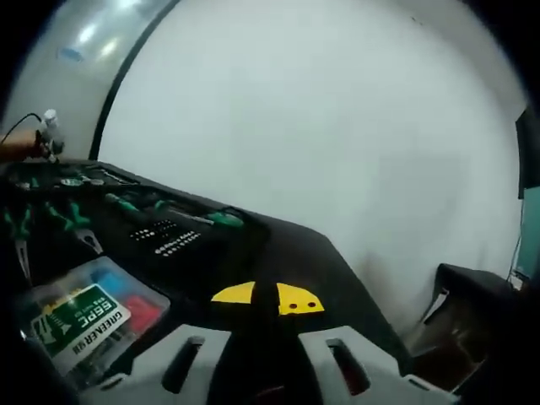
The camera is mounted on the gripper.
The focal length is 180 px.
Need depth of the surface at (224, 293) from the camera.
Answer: Approx. 8.8 cm.
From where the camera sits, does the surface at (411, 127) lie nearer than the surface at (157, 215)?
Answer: No.
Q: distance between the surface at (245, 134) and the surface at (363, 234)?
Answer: Approx. 53.5 cm.
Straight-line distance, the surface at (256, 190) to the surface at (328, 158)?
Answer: Approx. 26.0 cm.
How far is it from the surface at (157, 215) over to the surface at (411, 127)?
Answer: Approx. 82.6 cm.
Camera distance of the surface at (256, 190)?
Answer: Approx. 58.0 cm.
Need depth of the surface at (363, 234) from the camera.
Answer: Approx. 55.9 cm.
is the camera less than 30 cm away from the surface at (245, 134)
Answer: No.
